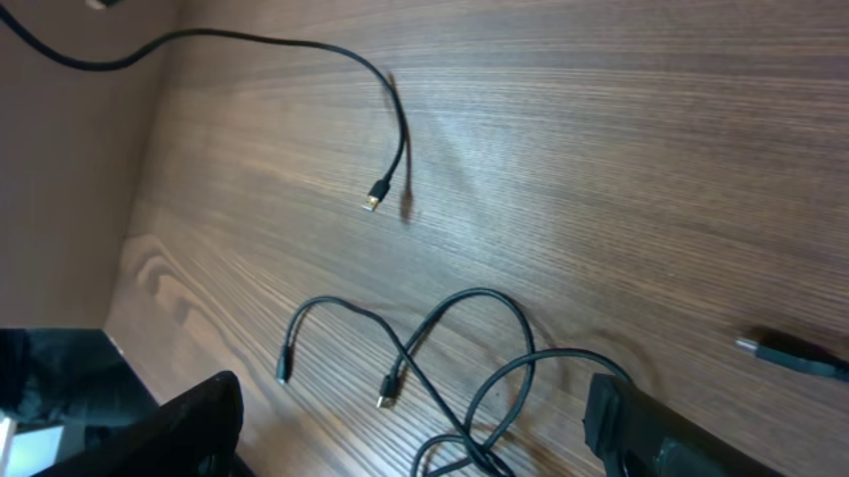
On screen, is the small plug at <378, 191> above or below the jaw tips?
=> Above.
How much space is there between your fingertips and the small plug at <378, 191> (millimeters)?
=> Roughly 349 mm.
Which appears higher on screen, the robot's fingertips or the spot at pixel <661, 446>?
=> The robot's fingertips.
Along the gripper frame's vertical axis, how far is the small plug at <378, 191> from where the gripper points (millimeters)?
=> Down 66 mm.
